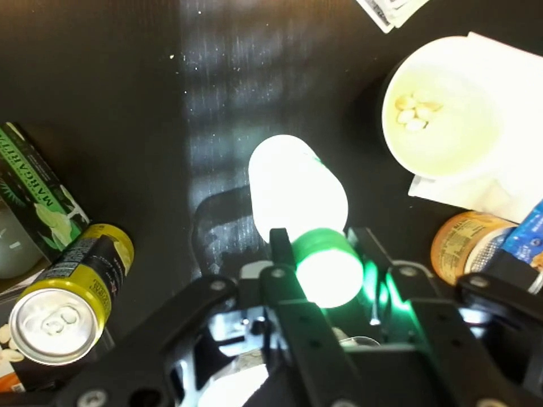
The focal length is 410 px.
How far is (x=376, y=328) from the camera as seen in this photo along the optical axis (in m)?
0.468

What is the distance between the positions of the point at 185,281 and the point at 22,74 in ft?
0.792

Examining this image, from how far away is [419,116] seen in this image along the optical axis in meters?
0.403

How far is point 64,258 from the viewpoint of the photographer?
11.69 inches

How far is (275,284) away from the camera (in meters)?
0.121

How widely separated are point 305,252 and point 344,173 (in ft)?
0.912

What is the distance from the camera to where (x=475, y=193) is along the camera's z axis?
0.441 metres

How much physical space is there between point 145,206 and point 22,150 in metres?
0.114

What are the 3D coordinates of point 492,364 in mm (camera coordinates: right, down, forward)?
(42, 31, 81)

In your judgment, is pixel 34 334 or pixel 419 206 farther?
pixel 419 206

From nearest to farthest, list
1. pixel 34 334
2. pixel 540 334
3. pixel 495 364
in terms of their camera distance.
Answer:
pixel 495 364 < pixel 540 334 < pixel 34 334

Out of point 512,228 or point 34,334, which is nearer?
point 34,334

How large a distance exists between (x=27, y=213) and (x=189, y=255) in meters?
0.162

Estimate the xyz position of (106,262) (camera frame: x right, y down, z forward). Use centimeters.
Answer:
(-12.9, 4.6, 31.7)

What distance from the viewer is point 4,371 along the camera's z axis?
408 millimetres

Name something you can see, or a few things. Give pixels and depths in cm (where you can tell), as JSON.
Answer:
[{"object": "box", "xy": [29, 180], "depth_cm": 31.6}, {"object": "glass bottle", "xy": [298, 186]}, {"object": "orange-labelled tin", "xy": [453, 249], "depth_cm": 41.8}]

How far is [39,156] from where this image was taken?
1.179 ft

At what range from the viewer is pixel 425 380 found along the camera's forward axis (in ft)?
0.289
